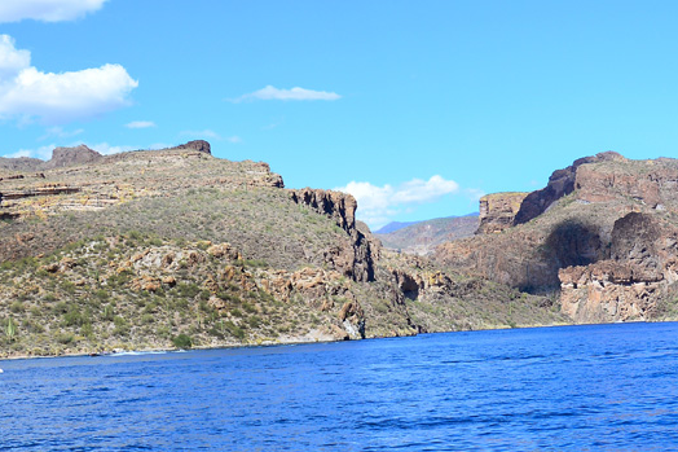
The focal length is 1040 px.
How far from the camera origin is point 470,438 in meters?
29.4

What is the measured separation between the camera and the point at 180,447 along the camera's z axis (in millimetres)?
29711

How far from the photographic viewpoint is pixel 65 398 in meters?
51.1

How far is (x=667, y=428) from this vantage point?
29.3 metres

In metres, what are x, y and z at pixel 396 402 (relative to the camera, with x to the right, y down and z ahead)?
(2.49, 7.58, 44.13)

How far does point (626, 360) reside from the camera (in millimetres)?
72309

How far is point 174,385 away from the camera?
5834 cm

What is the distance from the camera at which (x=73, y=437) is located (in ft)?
110

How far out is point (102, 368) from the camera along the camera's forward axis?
3176 inches

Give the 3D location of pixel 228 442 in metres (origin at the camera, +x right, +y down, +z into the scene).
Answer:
(-3.24, 6.41, 30.58)

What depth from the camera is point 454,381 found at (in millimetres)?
57657
